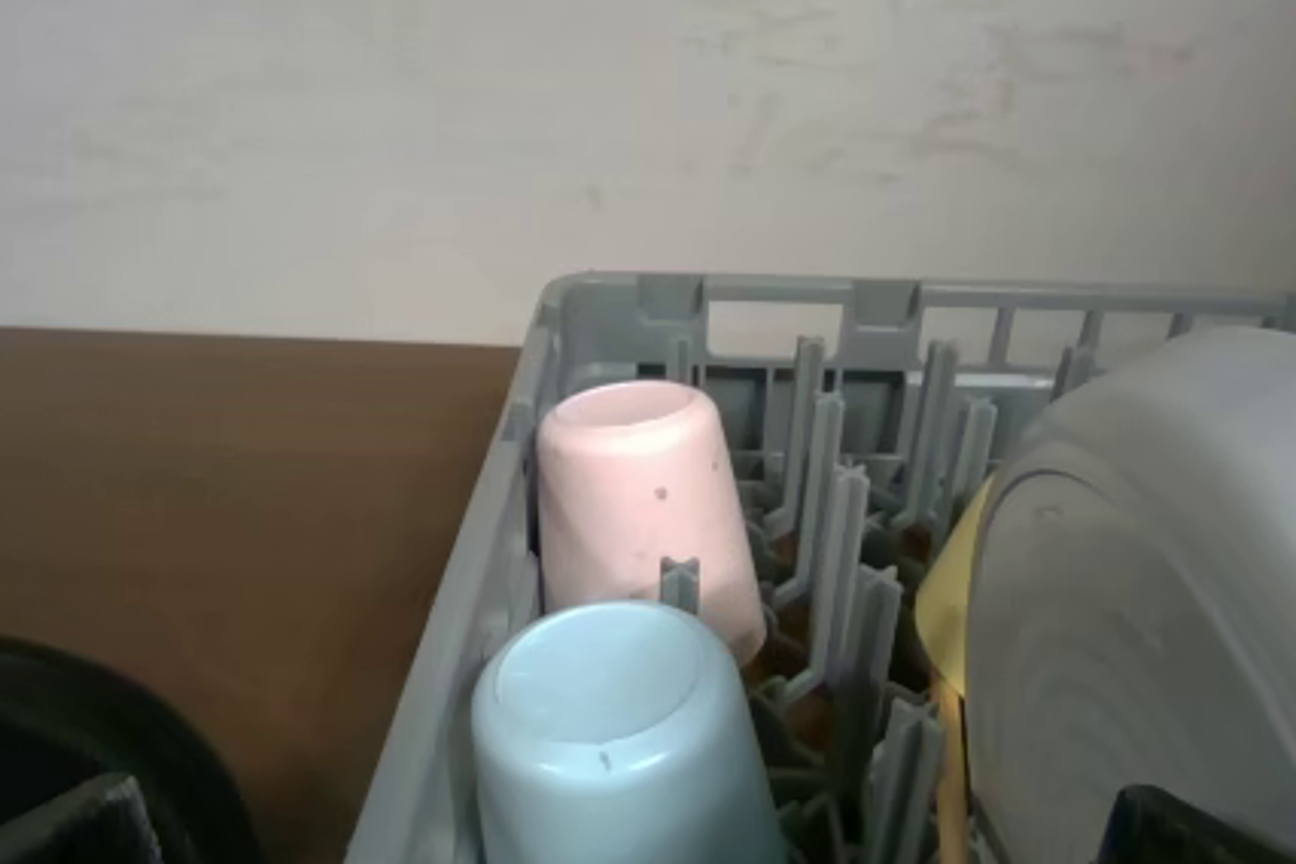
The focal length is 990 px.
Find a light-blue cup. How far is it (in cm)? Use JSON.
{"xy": [625, 792], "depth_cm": 18.7}
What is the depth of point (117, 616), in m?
0.40
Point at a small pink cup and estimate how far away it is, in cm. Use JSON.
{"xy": [634, 457], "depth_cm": 29.1}
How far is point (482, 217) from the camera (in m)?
0.59
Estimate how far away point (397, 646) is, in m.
0.38
